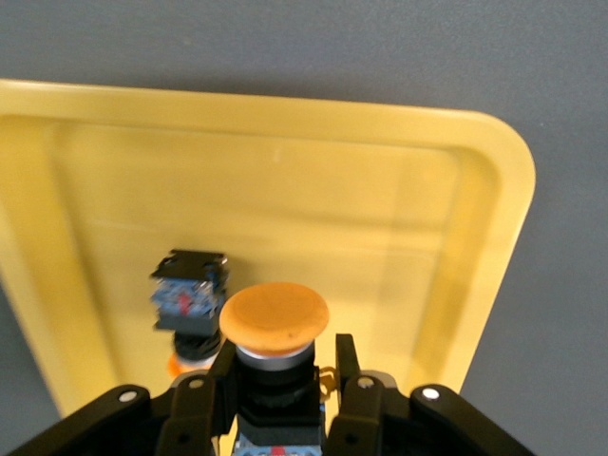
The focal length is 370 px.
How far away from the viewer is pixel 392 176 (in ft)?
0.636

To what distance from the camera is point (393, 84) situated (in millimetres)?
174

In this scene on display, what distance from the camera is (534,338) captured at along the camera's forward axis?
24.2cm

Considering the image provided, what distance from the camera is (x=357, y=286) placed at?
228mm

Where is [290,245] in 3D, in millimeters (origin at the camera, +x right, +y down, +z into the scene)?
(-10, 10, 218)

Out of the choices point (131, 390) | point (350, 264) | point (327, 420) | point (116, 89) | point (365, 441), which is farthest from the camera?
point (350, 264)

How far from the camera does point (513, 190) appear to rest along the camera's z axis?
16.4cm

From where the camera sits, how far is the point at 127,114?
0.161 metres

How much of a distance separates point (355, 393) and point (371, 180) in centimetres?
11.5

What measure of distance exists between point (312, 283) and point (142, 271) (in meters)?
0.108

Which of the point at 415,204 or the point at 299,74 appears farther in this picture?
the point at 415,204

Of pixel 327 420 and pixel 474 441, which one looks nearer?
pixel 474 441

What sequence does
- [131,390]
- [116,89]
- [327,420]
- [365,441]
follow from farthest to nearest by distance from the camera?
[327,420]
[116,89]
[131,390]
[365,441]

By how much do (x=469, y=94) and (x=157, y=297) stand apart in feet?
0.627

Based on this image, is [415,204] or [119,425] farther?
[415,204]

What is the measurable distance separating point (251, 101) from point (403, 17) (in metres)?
0.077

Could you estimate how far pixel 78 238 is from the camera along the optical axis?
22.1 centimetres

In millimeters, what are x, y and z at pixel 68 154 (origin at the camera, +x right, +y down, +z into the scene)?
(-129, -41, 198)

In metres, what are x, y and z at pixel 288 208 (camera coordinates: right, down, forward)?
(-0.010, -0.012, 0.207)

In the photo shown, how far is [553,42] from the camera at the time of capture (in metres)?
0.162

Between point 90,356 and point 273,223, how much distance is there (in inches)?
6.56

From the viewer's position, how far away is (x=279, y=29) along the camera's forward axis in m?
0.167

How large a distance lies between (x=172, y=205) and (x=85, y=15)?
98 millimetres
